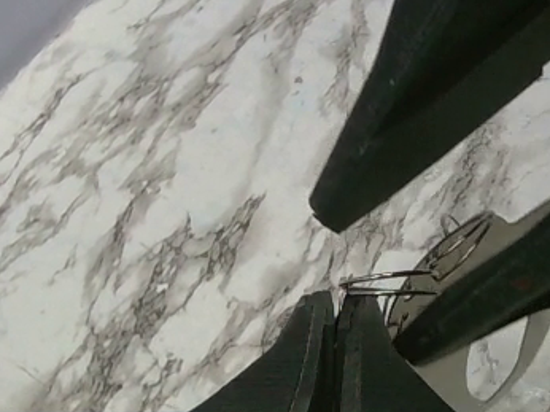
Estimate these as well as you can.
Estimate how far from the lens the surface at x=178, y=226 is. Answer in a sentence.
In this image, the depth of the surface at x=178, y=226 is roughly 44.9 centimetres.
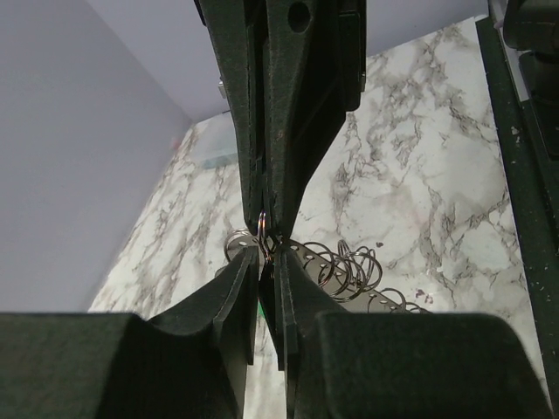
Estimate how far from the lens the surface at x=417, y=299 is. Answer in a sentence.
In this image, the depth of the surface at x=417, y=299 is roughly 34.8 centimetres.
